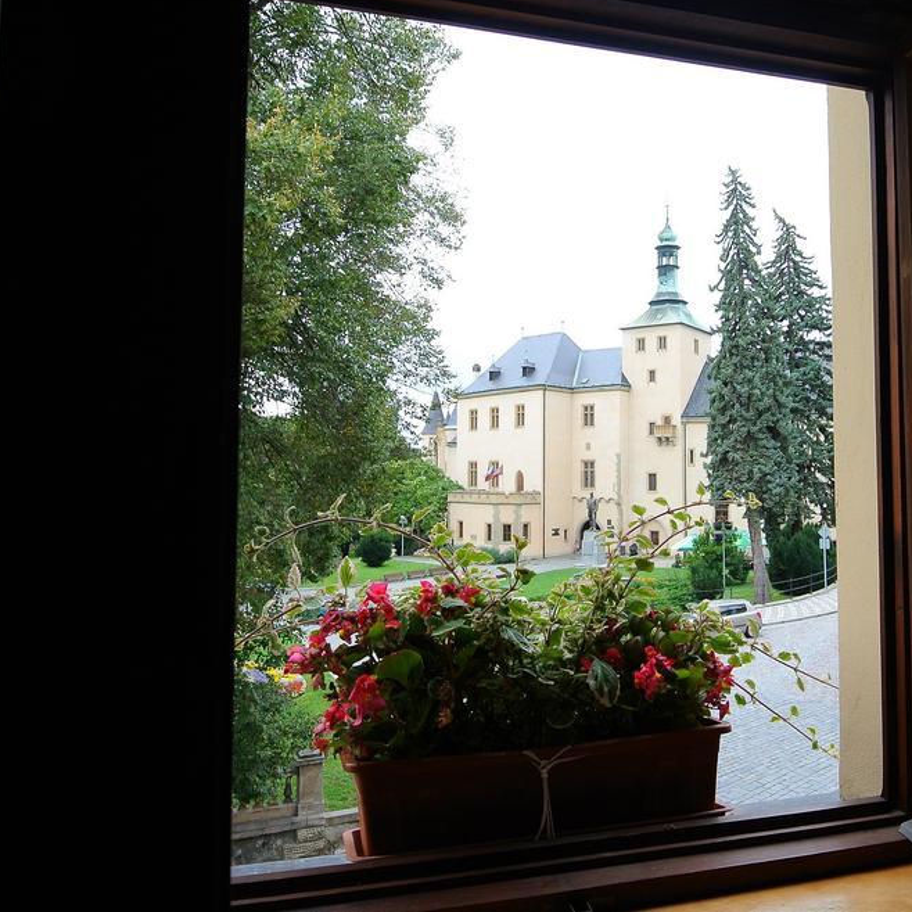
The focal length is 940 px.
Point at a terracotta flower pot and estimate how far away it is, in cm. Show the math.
Pixel: (520, 790)
Edge pixels: (362, 810), (714, 768)
Size in pixels = √((714 − 362)² + (810 − 768)²) = 354 px
Physical size ≈ 53.0 cm
Distance from the camera = focal length × physical size / size in pixels = 940 × 53.0 / 354 = 140.7 cm
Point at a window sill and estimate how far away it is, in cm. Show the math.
Pixel: (600, 861)
Edge pixels: (230, 896), (901, 839)
Size in pixels = √((901 − 230)² + (896 − 839)²) = 673 px
Physical size ≈ 97.5 cm
Distance from the camera = focal length × physical size / size in pixels = 940 × 97.5 / 673 = 136.2 cm
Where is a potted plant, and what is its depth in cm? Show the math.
Pixel: (519, 692)
Edge pixels: (284, 667), (800, 684)
Size in pixels = √((800 − 284)² + (684 − 667)²) = 516 px
Physical size ≈ 77.7 cm
Distance from the camera = focal length × physical size / size in pixels = 940 × 77.7 / 516 = 141.5 cm
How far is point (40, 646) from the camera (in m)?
1.064
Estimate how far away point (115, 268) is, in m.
1.103
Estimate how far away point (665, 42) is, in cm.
148.8
